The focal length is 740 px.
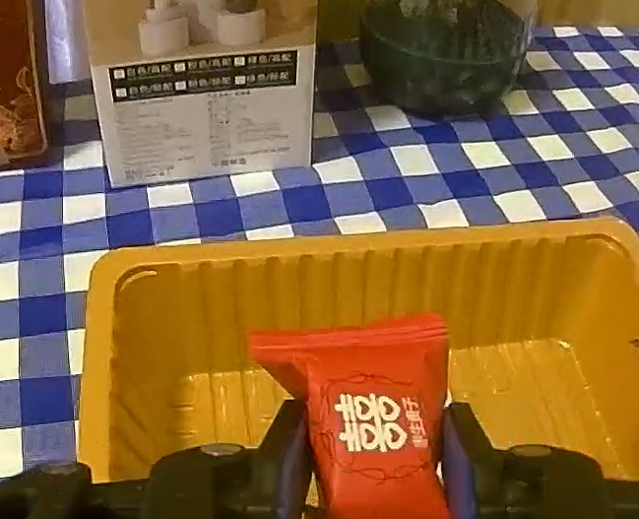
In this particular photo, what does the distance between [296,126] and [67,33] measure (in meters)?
0.203

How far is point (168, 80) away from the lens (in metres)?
0.411

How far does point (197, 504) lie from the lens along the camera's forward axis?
0.087m

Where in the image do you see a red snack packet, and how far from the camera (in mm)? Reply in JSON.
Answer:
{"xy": [369, 443], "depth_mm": 139}

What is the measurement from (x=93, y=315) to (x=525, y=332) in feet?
0.735

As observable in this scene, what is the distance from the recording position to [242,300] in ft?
1.144

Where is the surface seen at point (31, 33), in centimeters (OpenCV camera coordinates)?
(-17.3, -13.2, 40.0)

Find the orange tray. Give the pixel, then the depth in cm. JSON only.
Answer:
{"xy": [124, 363], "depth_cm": 30.7}

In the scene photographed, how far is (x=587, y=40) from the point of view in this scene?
64.0cm

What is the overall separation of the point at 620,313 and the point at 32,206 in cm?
35.2

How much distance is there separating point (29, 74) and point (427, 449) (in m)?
0.373

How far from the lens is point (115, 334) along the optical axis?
0.306 m

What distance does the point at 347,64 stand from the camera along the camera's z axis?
1.867 feet

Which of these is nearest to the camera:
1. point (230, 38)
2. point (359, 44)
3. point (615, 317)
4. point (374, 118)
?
point (615, 317)

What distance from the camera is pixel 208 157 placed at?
0.461m

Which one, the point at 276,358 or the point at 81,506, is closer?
the point at 81,506

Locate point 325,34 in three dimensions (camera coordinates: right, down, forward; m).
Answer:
(0.003, -0.181, 0.576)

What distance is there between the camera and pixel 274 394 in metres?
0.360

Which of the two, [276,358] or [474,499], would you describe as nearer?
[474,499]
